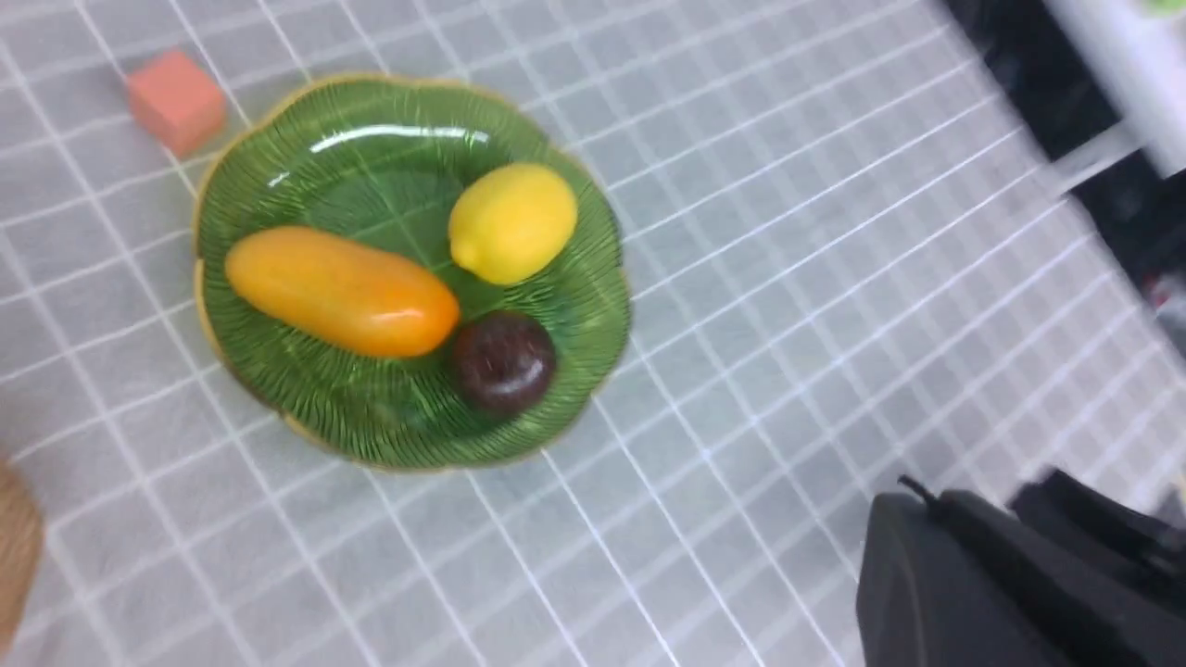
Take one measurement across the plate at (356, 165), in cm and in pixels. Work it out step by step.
True size: about 25.0 cm
Edge pixels: (247, 133), (577, 415)
Size in the image = sqrt((577 - 247)^2 + (415 - 133)^2) = 434 px
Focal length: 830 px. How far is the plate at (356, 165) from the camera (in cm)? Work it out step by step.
Depth = focal length * true size / size in the image = 830 * 25.0 / 434 = 47.8 cm
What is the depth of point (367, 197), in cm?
53.5
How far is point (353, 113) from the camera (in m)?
0.513
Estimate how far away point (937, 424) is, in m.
0.669
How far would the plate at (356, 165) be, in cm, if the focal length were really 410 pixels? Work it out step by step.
Depth = focal length * true size / size in the image = 410 * 25.0 / 434 = 23.6 cm
